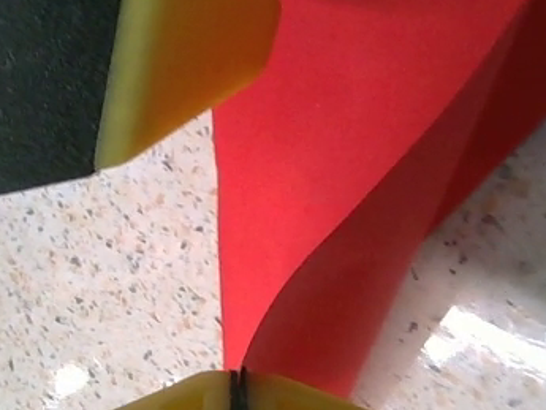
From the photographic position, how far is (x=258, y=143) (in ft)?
0.47

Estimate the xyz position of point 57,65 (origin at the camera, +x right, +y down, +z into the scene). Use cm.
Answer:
(-2.8, -1.8, 7.7)

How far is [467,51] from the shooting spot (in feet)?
0.36

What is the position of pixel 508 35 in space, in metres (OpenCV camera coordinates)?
(0.039, -0.028, 0.104)

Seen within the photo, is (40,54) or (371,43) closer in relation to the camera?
(40,54)

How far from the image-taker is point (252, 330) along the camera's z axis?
0.16 m

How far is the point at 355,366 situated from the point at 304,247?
28 millimetres

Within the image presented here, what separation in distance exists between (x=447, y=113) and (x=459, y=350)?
47 mm

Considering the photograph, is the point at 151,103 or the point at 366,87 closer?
the point at 151,103

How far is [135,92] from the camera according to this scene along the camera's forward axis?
0.08 metres

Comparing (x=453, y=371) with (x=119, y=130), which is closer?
(x=119, y=130)

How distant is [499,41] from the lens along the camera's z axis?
0.345ft

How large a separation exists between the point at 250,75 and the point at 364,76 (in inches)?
1.05

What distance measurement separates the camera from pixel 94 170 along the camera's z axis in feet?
0.28

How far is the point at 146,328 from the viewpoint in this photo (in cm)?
18.6

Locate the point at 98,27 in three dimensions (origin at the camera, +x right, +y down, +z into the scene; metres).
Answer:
(-0.022, -0.023, 0.076)

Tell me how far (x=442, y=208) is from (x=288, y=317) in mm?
45

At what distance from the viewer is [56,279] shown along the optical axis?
0.701 feet

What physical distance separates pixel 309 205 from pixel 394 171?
0.074 feet

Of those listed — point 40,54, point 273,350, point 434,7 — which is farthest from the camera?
point 273,350

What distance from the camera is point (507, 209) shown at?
11.3cm

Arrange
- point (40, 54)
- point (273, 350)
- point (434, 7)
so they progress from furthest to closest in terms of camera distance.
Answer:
point (273, 350) > point (434, 7) > point (40, 54)
